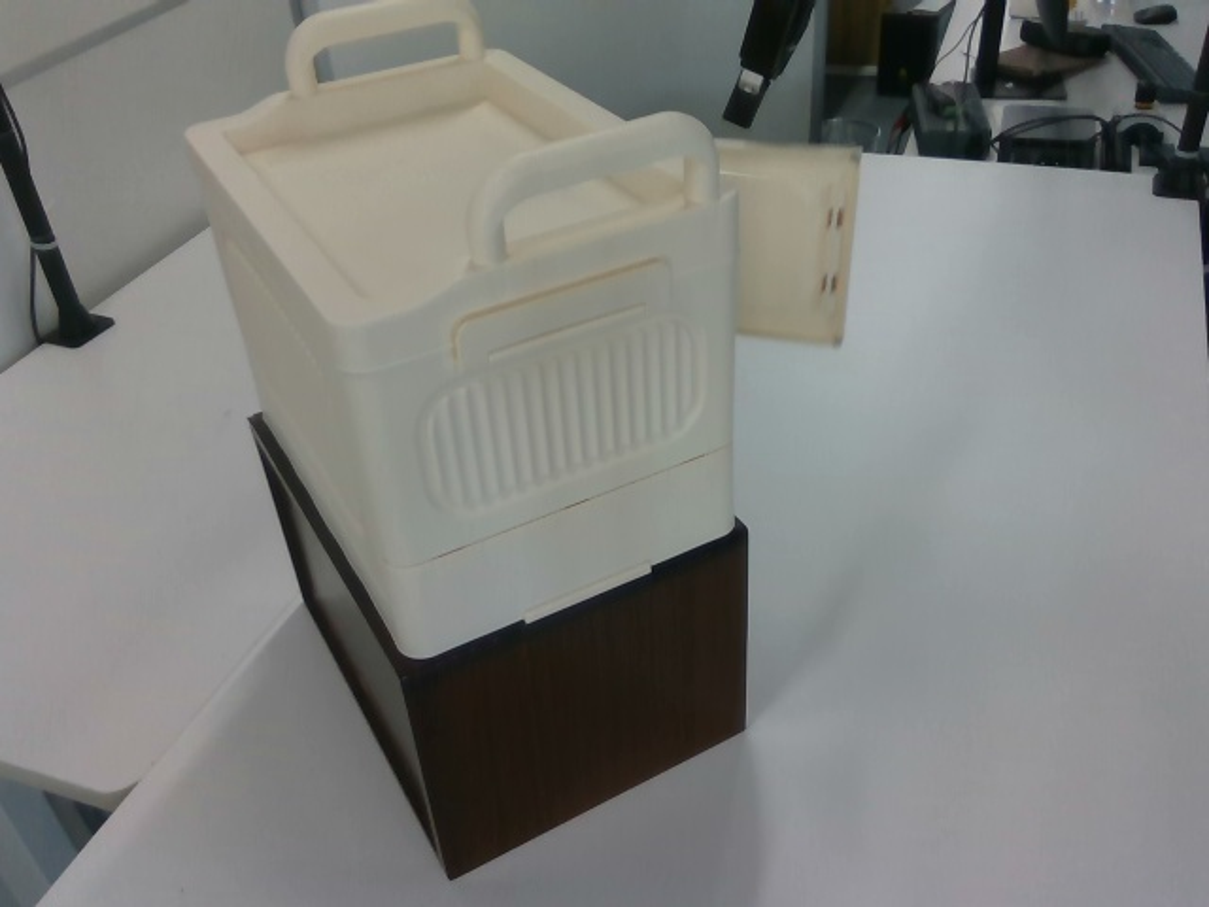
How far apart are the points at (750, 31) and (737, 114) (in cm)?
6.6
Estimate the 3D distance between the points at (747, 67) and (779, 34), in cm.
4.5
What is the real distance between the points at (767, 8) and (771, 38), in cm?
2.3
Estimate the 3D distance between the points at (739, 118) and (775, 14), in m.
0.090
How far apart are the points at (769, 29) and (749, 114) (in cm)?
7.3
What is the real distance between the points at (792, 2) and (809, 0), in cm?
4.2
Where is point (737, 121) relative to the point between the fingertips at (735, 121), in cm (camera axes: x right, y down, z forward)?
0.1, 0.2, -0.7
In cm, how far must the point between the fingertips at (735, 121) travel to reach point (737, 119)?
0.8
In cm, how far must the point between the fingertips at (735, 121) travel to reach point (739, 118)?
0.8
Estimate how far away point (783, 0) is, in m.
0.791
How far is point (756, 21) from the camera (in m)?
0.809
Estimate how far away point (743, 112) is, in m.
0.862
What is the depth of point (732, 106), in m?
0.863
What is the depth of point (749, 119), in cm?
86.9
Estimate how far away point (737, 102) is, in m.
0.862
